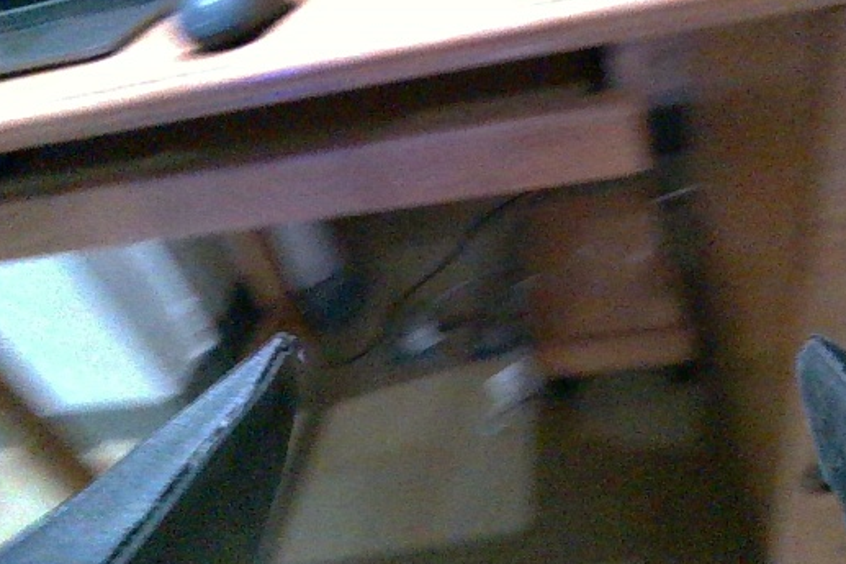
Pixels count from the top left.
From the jaws, how far left or right is the mouse? 0.173 m left
After a 0.8 m push forward along its pointing axis, is the end effector still shy of the mouse? True or false? false
